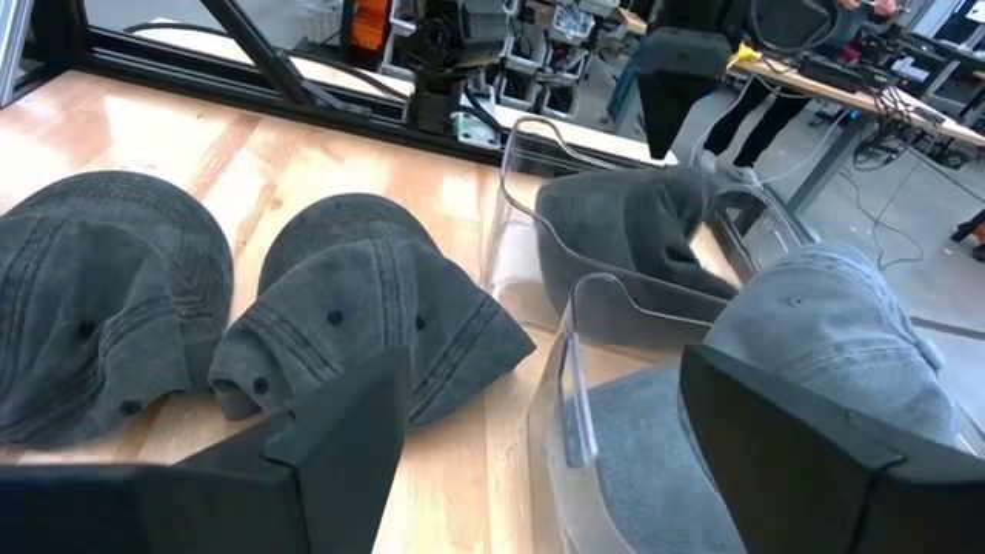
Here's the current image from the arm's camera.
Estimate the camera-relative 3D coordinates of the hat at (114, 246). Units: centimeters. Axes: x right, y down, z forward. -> -20.4, -1.8, 26.5
